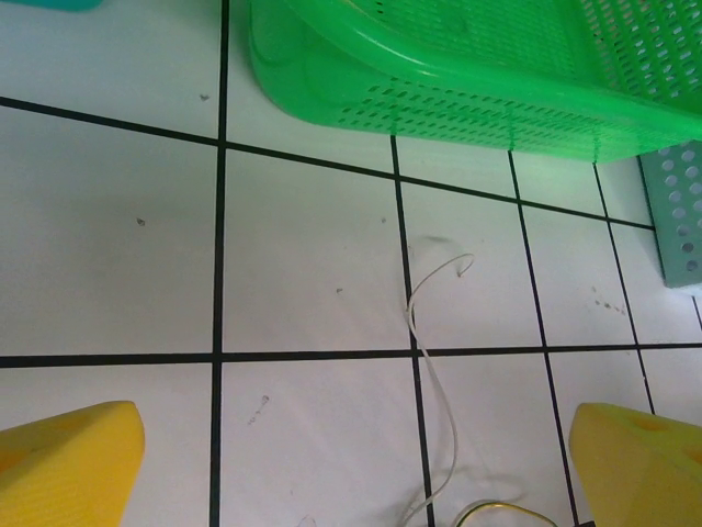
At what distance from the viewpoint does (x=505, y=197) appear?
291mm

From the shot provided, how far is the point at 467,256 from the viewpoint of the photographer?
26.0cm

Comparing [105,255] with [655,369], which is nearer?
[105,255]

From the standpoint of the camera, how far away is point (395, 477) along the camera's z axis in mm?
201

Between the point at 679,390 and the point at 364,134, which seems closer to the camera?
the point at 364,134

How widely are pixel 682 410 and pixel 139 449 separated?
376 millimetres

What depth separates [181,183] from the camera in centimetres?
19.2

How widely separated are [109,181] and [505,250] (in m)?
0.22

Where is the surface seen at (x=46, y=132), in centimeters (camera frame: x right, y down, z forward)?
(-12.1, -5.4, 17.2)

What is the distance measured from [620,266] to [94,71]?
0.36 meters

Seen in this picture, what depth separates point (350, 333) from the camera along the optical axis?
8.29 inches

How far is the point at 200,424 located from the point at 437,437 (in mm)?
115

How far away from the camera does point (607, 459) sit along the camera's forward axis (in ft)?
0.27

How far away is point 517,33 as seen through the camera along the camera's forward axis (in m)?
0.34

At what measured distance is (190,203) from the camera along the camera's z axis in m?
0.19

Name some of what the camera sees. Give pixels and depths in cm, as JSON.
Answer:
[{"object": "green basket", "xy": [439, 77], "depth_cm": 15.3}]

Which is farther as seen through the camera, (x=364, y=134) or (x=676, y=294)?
(x=676, y=294)

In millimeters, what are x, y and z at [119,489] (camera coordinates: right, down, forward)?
(-46, 45, 86)
